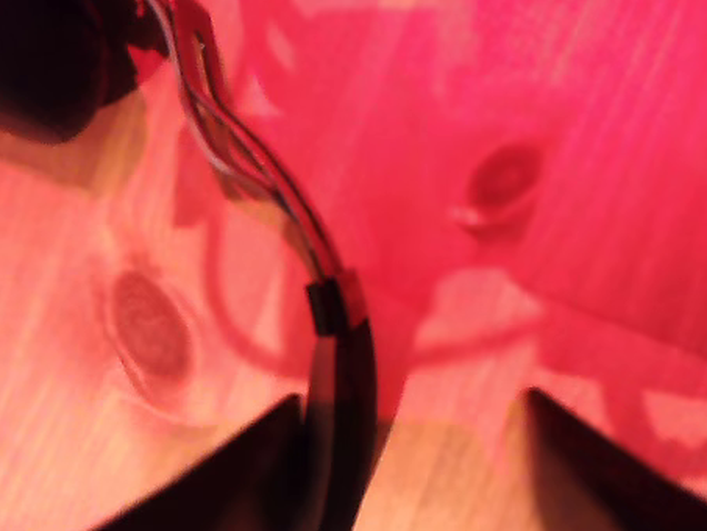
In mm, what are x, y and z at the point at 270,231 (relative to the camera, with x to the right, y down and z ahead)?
(-19, -8, 165)

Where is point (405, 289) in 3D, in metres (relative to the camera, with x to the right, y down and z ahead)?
(0.012, 0.005, 0.159)

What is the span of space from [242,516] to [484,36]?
112 millimetres

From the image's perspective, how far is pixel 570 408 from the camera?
15.3cm

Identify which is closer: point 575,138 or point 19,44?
point 19,44

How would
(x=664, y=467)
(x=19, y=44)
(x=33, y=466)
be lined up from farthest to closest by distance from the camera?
(x=33, y=466), (x=664, y=467), (x=19, y=44)

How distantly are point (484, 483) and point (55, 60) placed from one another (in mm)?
122

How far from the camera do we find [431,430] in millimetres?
159

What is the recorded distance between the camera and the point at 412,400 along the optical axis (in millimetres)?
159

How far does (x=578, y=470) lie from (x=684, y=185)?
0.078m

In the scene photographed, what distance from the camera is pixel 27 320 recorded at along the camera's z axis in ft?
0.580

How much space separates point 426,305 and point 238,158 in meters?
0.055

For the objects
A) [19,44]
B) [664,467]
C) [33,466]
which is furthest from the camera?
[33,466]

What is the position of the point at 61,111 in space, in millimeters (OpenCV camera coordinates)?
(-55, -29, 137)

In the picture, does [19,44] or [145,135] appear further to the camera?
[145,135]

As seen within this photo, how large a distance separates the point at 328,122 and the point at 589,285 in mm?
69

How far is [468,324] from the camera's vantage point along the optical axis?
0.513ft

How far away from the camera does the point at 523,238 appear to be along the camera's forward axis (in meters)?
0.154

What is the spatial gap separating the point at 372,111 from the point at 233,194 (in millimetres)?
38

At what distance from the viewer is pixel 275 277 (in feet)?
0.540

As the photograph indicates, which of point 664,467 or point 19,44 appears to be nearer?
point 19,44

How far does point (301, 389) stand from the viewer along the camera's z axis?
0.538 ft

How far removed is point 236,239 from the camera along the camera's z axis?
0.546 ft
